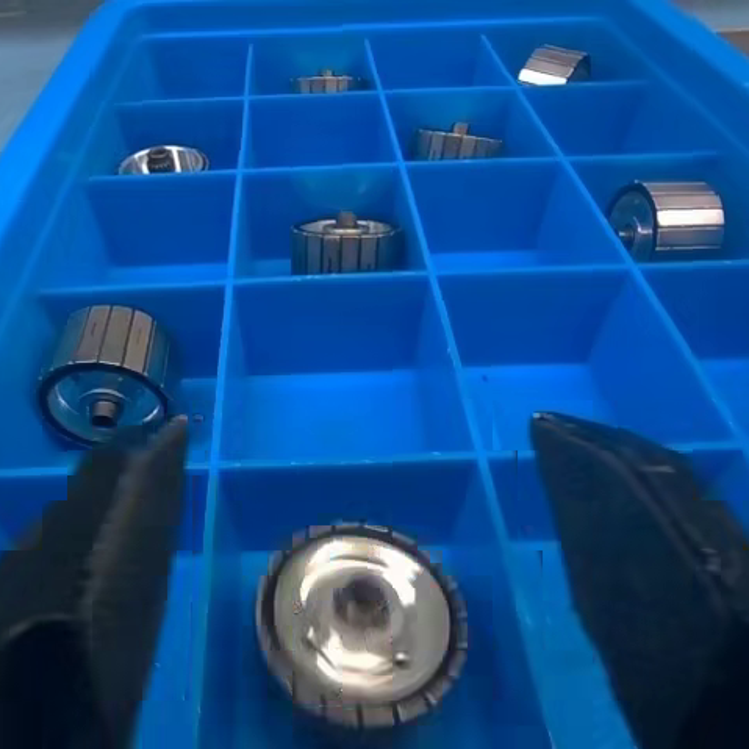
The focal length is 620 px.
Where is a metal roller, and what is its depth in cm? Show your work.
Pixel: (360, 618)
Endpoints: (257, 626), (466, 626)
Apparent size = 466 − 257 = 209 px
Real size ≈ 3.9 cm
Depth = focal length × real size ÷ apparent size = 620 × 3.9 ÷ 209 = 11.6 cm
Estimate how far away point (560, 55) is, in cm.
25.7
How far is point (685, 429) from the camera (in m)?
0.14
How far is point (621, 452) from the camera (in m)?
0.08
